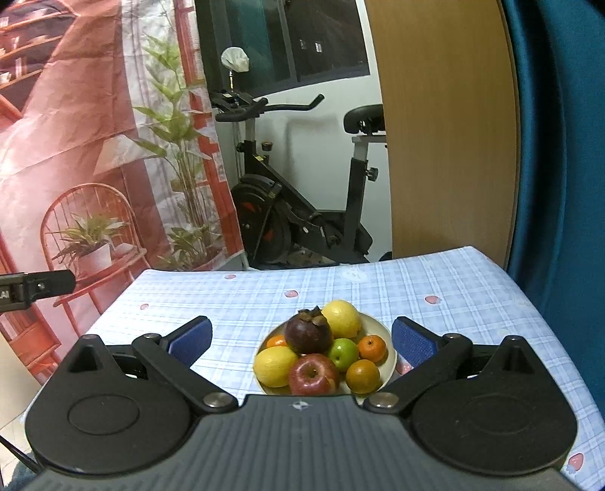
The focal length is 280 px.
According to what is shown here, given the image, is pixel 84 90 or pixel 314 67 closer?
pixel 84 90

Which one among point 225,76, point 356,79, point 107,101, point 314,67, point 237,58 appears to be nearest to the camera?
point 107,101

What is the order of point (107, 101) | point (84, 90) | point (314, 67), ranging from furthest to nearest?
point (314, 67) → point (107, 101) → point (84, 90)

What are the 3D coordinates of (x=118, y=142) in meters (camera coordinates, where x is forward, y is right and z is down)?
(0.842, -0.683, -0.419)

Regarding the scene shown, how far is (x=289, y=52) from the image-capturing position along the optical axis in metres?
1.278

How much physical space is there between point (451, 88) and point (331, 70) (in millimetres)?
964

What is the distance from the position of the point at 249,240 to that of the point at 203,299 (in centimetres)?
96.4

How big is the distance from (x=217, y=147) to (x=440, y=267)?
42.88 inches

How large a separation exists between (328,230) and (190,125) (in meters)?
0.768

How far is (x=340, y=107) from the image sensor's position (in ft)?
3.918

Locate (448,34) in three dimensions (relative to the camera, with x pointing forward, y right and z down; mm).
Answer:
(382, 300, -443)

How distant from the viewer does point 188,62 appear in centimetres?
96.8

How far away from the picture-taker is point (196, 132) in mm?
1105

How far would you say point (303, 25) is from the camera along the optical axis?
1.149m

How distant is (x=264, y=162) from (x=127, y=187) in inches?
24.99

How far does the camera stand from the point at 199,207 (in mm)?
1205

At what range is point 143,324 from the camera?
523 millimetres

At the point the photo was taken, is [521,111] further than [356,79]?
No

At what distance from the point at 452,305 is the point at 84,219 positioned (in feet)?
3.690

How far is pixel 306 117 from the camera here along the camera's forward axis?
4.337 feet

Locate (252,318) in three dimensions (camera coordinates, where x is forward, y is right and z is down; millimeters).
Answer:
(505, -88, 119)

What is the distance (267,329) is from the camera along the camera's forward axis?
1.544ft

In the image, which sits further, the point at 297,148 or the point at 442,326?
the point at 297,148
